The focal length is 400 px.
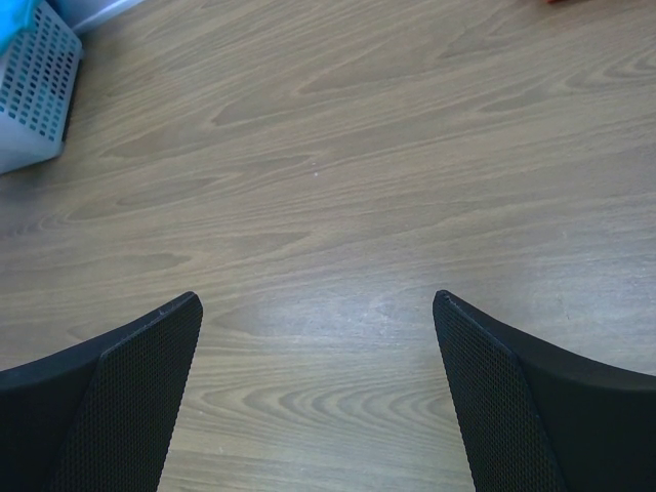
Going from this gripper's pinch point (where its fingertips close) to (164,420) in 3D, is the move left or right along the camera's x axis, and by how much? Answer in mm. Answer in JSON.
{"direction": "left", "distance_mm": 42}

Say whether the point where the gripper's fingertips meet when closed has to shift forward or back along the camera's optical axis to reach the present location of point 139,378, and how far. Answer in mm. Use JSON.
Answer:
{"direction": "back", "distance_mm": 48}

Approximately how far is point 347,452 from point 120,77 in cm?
54.3

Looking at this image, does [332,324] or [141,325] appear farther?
[332,324]

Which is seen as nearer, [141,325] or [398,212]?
[141,325]

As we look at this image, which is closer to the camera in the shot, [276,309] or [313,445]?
[313,445]

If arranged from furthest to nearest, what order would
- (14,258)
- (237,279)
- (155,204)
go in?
(14,258)
(155,204)
(237,279)

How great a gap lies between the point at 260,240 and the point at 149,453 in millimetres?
265

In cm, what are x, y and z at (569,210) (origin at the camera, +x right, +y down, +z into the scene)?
(15.3, -2.4, 25.7)

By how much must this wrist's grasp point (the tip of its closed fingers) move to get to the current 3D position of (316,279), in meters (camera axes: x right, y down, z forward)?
(-0.006, 0.006, 0.179)

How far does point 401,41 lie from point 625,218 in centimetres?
22.6

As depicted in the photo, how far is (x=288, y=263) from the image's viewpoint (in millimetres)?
344

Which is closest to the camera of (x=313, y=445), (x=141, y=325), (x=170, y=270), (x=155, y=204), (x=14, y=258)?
(x=141, y=325)

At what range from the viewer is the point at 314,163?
1.170 feet

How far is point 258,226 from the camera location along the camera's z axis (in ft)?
1.209

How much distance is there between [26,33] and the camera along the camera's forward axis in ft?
1.663

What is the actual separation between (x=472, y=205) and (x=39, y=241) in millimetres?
548

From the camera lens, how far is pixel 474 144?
0.296 metres

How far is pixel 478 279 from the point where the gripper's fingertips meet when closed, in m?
0.162

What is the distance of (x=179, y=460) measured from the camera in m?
0.346

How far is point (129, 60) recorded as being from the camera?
53.8 centimetres

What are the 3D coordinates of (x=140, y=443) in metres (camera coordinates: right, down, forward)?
(-0.049, 0.050, 0.102)

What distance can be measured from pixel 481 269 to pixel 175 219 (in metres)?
0.306

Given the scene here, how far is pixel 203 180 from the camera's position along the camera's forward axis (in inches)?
16.36

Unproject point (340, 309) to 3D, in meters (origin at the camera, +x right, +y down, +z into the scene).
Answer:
(0.008, 0.047, 0.312)

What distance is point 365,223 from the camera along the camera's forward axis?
320 millimetres

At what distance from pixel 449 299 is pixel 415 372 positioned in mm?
160
